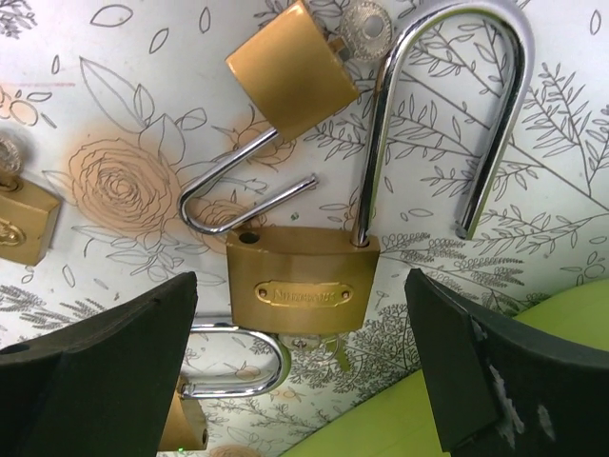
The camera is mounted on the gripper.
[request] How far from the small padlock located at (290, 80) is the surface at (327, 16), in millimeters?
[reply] 21
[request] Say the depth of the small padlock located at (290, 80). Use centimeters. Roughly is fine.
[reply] 10
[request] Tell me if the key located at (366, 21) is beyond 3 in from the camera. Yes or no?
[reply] Yes.
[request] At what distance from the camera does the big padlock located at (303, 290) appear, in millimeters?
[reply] 143
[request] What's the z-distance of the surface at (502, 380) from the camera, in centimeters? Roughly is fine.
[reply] 8
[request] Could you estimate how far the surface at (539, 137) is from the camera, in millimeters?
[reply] 124
